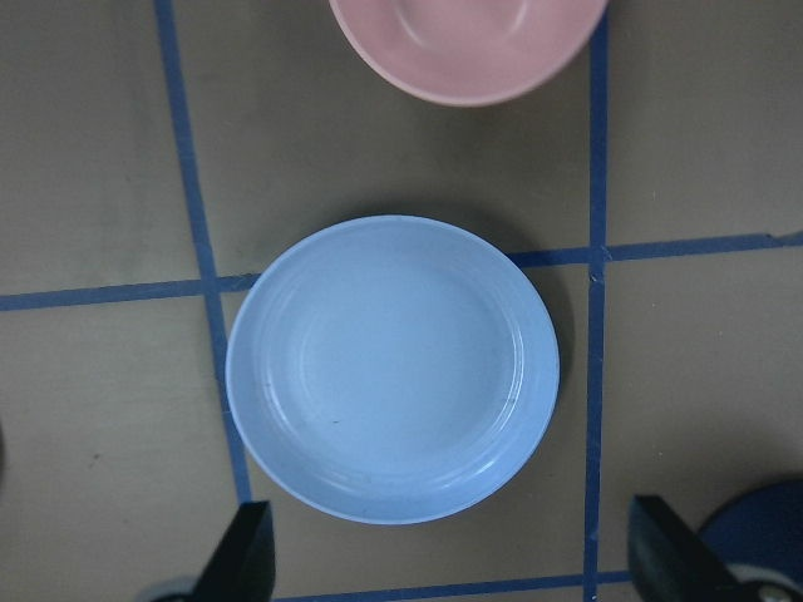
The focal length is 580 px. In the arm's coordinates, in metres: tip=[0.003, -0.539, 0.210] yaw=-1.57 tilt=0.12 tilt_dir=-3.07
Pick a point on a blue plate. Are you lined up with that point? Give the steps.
Blue plate: pixel (392, 363)
Going straight down, the gripper lands at: (421, 323)
Error right in the image ≈ -0.019 m
Error up in the image ≈ -0.027 m
Image right, in the arm's axes = (cos(yaw), sin(yaw)) = (cos(-1.57), sin(-1.57)) = (0.001, -1.000)
Image up, in the arm's axes = (-sin(yaw), cos(yaw)) = (1.000, 0.001)
Move = error right * image right + error up * image up = -0.019 * (0.001, -1.000) + (-0.027) * (1.000, 0.001) = (-0.027, 0.019) m
New position = tip + move = (0.003, -0.539) + (-0.027, 0.019) = (-0.024, -0.520) m
Distance to move = sqrt((-0.027)^2 + 0.019^2) = 0.033 m
Lined up (within 0.02 m)? 0.033 >= 0.02, so no
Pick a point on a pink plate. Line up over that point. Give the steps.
Pink plate: pixel (461, 53)
Going straight down, the gripper lands at: (421, 323)
Error right in the image ≈ 0.022 m
Error up in the image ≈ 0.156 m
Image right, in the arm's axes = (cos(yaw), sin(yaw)) = (cos(-1.57), sin(-1.57)) = (0.001, -1.000)
Image up, in the arm's axes = (-sin(yaw), cos(yaw)) = (1.000, 0.001)
Move = error right * image right + error up * image up = 0.022 * (0.001, -1.000) + 0.156 * (1.000, 0.001) = (0.156, -0.022) m
New position = tip + move = (0.003, -0.539) + (0.156, -0.022) = (0.159, -0.561) m
Distance to move = sqrt(0.156^2 + (-0.022)^2) = 0.158 m
Lined up to begin with (within 0.02 m)? 0.158 >= 0.02, so no
